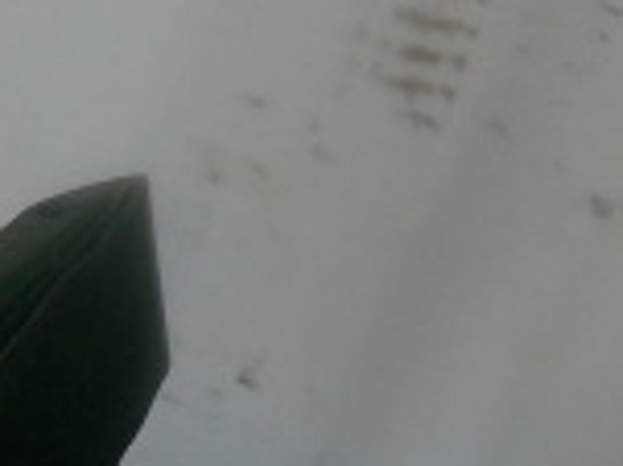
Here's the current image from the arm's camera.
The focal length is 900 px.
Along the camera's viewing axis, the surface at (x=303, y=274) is 0.326 metres out.
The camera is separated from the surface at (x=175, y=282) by 0.341 metres.
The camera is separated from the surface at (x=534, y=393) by 0.310 metres.
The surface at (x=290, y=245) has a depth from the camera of 0.325 metres.
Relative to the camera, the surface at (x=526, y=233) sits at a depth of 0.300 metres.
